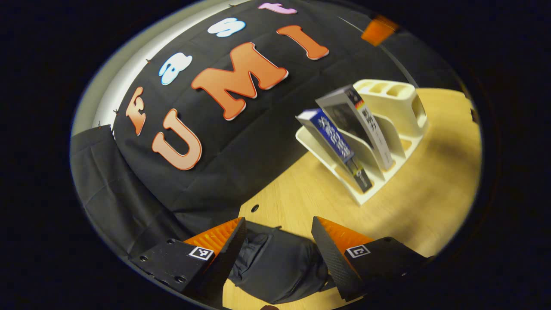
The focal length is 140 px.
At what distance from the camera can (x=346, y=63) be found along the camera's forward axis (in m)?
0.473

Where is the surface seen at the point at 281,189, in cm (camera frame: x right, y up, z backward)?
(3.6, -16.1, -61.2)

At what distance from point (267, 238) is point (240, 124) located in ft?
1.720

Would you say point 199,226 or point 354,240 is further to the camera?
point 199,226

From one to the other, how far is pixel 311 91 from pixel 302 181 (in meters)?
0.473

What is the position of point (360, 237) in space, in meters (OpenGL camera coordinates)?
(0.070, -0.073, -0.077)

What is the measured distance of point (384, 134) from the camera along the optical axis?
25.1 centimetres

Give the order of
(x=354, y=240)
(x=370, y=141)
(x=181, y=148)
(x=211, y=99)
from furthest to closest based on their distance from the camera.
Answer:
(x=181, y=148)
(x=211, y=99)
(x=370, y=141)
(x=354, y=240)

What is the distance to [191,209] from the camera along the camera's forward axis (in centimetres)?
75.3

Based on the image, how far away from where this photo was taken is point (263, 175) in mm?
726

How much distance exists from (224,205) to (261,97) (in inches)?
28.32

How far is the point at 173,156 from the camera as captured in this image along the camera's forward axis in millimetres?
601

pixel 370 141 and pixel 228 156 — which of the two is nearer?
pixel 370 141

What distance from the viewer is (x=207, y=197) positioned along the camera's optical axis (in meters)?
0.733

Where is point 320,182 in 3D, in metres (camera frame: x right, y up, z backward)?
(0.161, -0.094, -0.454)

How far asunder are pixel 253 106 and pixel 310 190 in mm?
458

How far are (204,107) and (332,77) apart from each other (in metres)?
0.654

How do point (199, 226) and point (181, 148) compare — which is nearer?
point (181, 148)

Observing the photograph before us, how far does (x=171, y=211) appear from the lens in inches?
29.12

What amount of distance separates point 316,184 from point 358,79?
2.219 ft

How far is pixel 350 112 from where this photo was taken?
24.5 cm

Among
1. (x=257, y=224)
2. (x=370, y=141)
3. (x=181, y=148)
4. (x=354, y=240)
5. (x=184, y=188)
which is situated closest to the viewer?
(x=354, y=240)

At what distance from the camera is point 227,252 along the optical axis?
7.3cm
